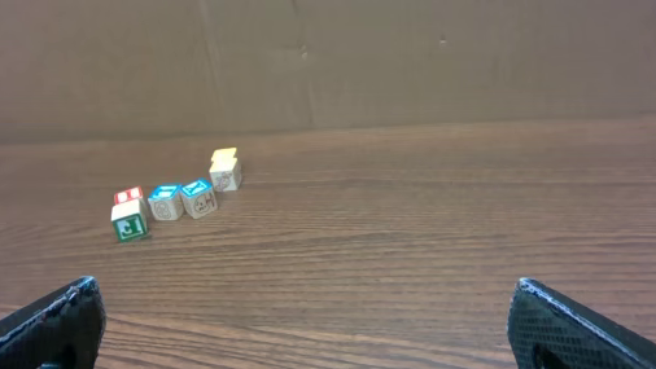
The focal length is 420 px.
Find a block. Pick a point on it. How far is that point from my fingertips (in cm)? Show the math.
Where the fingertips would meet: at (302, 301), depth: about 9.5 cm
Block: at (165, 198), depth: about 46.8 cm
Ahead = object depth - fingertip depth = 46.8 - 9.5 = 37.3 cm
Right of the fingertips: about -15.4 cm
Down from the fingertips: about 2.2 cm
Total distance = sqrt(ahead^2 + right^2 + down^2) = sqrt(37.3^2 + (-15.4)^2 + 2.2^2) = 40.4 cm
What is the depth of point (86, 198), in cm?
56.0
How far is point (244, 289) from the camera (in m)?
0.364
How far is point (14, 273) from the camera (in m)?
0.431
